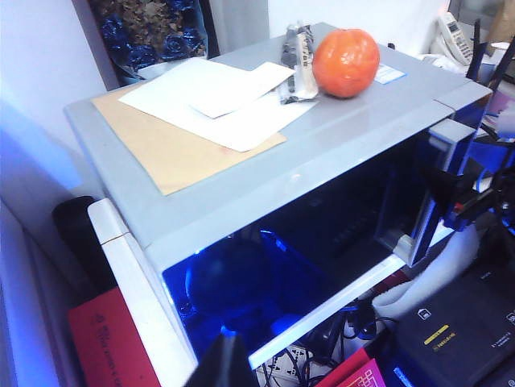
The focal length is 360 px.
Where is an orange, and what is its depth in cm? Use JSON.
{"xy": [346, 61], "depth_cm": 40.2}
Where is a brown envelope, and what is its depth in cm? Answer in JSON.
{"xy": [165, 148], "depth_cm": 39.1}
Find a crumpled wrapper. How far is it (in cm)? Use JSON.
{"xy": [298, 50], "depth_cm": 53.0}
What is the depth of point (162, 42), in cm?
66.9
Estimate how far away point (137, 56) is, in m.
0.657
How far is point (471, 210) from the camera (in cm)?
36.4
